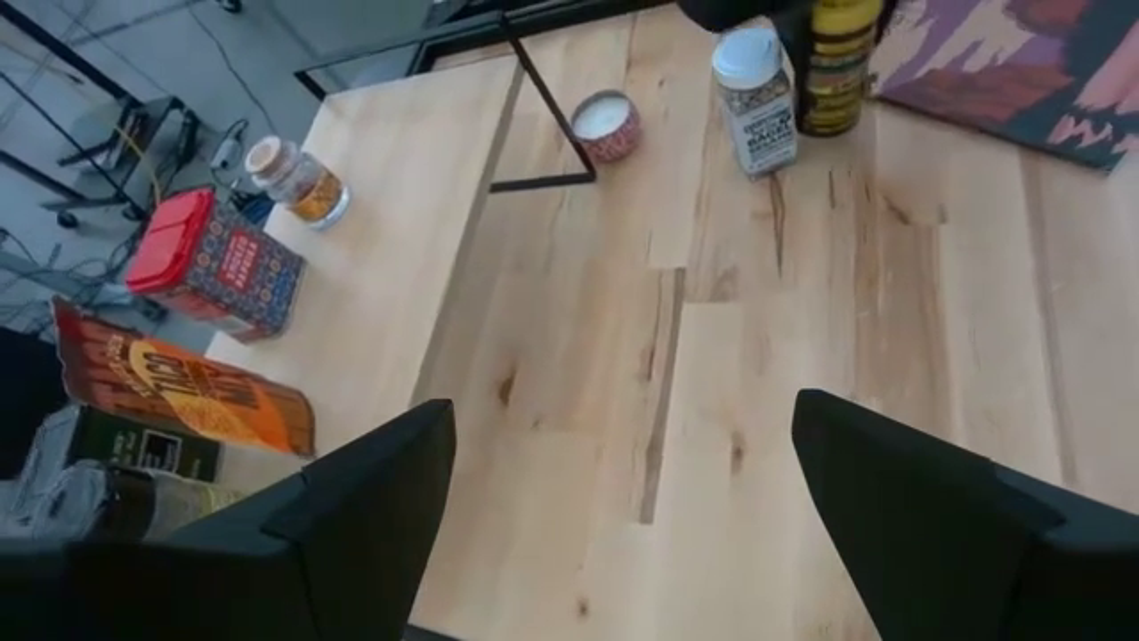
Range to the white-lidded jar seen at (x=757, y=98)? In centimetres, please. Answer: ~39.4 centimetres.
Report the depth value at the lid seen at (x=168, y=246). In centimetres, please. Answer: ~33.1 centimetres.
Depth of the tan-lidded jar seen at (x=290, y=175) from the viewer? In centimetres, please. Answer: ~38.1 centimetres.
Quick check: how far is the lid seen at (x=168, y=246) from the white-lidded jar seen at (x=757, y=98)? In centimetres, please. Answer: ~38.2 centimetres.
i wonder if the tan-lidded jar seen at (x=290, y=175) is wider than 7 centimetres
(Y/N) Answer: N.
